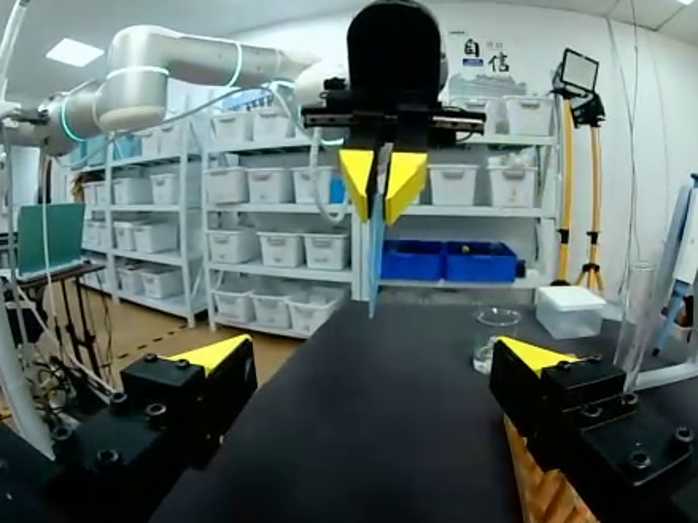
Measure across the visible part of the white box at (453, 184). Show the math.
Real size ≈ 23.5 cm
Endpoints: (453, 164), (453, 205)
Size in pixels = 205 − 164 = 41 px
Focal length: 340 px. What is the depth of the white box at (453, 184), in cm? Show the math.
Depth = focal length × real size / size in pixels = 340 × 23.5 / 41 = 194.9 cm
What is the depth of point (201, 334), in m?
2.15
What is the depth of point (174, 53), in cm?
45.8
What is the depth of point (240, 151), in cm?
227.5
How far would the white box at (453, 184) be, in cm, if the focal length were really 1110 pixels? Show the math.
Depth = focal length × real size / size in pixels = 1110 × 23.5 / 41 = 636.2 cm
